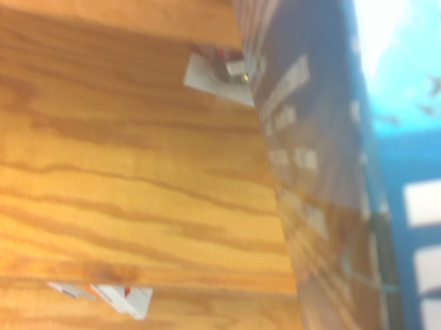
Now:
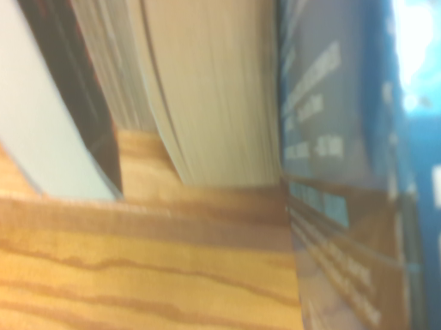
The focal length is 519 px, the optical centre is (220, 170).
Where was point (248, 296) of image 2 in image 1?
[186, 199]
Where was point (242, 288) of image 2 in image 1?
[181, 192]
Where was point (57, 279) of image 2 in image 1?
[4, 179]
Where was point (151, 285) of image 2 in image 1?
[94, 187]
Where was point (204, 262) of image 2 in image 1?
[146, 169]
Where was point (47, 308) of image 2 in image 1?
out of view
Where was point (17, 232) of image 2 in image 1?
out of view
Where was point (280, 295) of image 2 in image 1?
[217, 199]
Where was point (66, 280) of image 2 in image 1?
[13, 180]
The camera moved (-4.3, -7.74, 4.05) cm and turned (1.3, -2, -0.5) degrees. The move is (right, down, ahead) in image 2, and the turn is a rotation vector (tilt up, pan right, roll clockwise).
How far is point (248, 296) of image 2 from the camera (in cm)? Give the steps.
Match in image 1: (186, 199)
Lens distortion: small
With the camera's turn undone = (186, 199) rotated by (-1.3, 2, 0.5) degrees = (204, 211)
Shift in y = 211 − 296 = -85 px
Pixels from centre = 211 − 170 = 41 px
Depth = (focal length × move down − pixels from centre × move ahead) ÷ shift = (519 × (-7.74) − 41 × 4.05) ÷ (-85) = (-4017.06 − 166.05) ÷ (-85) = -4183.11 ÷ (-85) = 49.2 cm
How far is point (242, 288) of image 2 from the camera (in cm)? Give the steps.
Match in image 1: (181, 192)
Lens distortion: small
With the camera's turn undone = (181, 192) rotated by (-1.3, 2, 0.5) degrees = (199, 203)
Shift in y = 203 − 288 = -85 px
Pixels from centre = 203 − 170 = 33 px
Depth = (focal length × move down − pixels from centre × move ahead) ÷ shift = (519 × (-7.74) − 33 × 4.05) ÷ (-85) = (-4017.06 − 133.65) ÷ (-85) = -4150.71 ÷ (-85) = 48.8 cm
